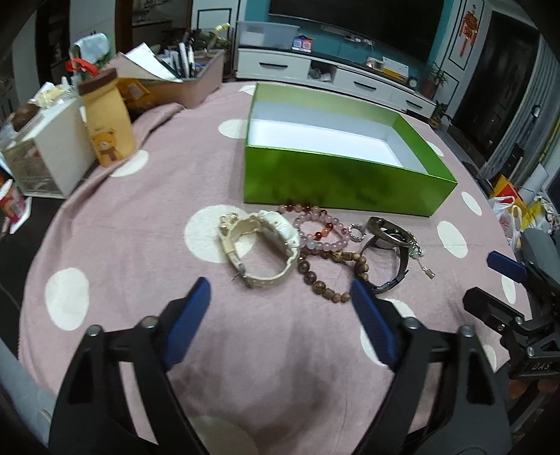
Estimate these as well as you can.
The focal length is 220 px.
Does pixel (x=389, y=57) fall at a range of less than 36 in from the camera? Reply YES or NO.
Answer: NO
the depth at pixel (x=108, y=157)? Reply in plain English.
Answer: 9.0 in.
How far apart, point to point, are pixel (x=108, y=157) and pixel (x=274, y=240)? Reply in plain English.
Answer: ~10.6 in
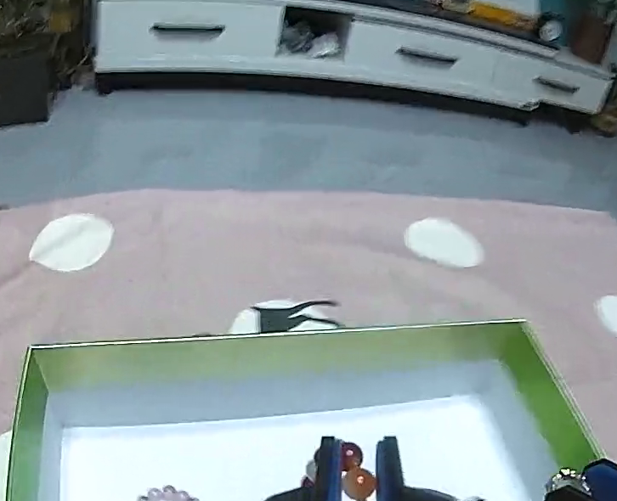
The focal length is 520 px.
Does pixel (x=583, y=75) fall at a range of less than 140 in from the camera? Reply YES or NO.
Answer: YES
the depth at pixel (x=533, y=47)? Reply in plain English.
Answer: 70.9 in.
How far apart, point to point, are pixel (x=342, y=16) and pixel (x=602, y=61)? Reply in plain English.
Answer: ~52.5 in
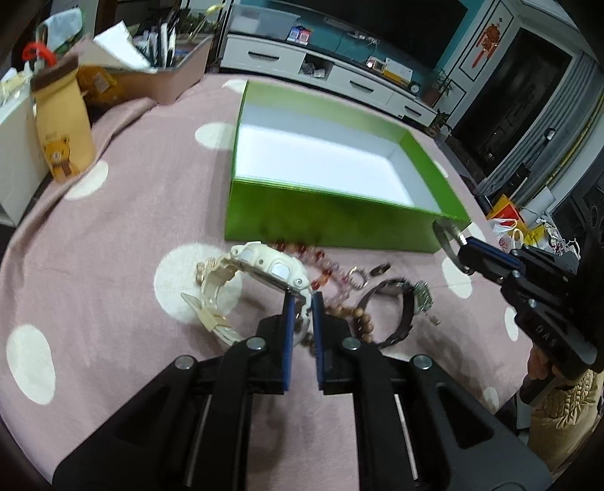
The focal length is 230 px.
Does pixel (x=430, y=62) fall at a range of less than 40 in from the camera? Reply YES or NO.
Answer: NO
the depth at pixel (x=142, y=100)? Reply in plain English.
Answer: 9.5 in.
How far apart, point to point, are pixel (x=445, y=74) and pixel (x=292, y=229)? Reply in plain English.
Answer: ~104.6 in
